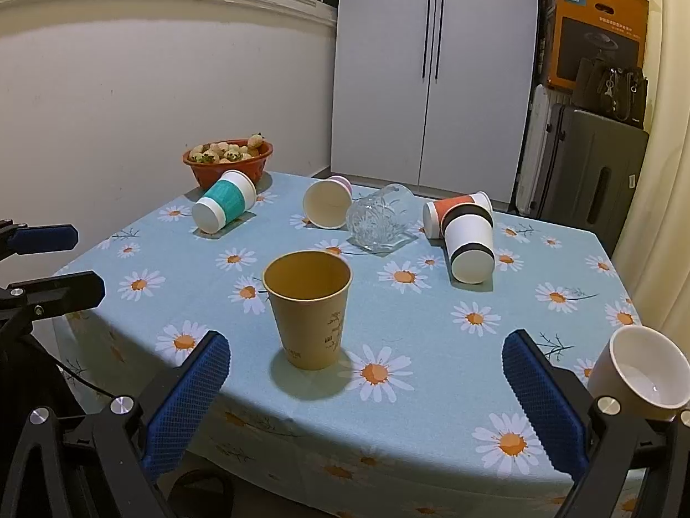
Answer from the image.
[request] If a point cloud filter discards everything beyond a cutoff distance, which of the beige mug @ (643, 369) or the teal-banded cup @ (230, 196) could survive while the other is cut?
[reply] The beige mug.
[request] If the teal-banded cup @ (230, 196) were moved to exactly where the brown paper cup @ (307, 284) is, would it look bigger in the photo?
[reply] Yes.
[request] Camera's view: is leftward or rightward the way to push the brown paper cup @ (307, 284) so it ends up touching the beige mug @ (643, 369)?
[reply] Rightward.
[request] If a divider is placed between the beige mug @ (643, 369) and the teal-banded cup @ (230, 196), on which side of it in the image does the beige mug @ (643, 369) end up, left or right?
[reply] Right.
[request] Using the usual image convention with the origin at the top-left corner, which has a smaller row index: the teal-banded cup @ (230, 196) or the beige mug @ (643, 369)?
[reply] The teal-banded cup.
